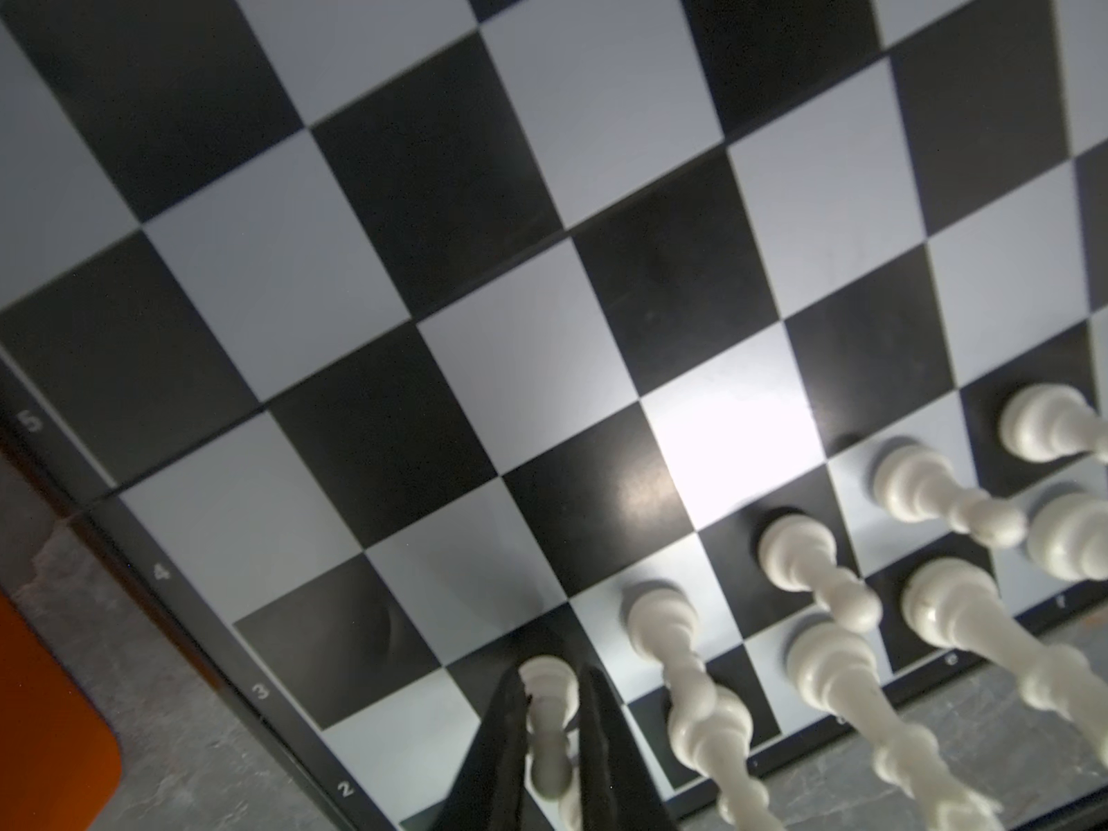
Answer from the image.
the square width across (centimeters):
3
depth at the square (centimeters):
8
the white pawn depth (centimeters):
10
